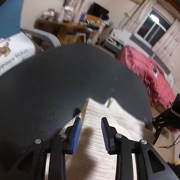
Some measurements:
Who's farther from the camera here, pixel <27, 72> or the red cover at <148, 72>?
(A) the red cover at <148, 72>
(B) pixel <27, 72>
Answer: (A) the red cover at <148, 72>
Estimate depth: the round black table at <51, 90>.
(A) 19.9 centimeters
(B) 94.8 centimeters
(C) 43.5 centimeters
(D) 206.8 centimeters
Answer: (A) 19.9 centimeters
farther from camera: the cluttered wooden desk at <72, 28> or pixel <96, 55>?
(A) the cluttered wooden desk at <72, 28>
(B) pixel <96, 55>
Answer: (A) the cluttered wooden desk at <72, 28>
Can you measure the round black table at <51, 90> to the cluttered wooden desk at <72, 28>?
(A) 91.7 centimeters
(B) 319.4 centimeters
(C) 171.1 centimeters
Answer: (A) 91.7 centimeters
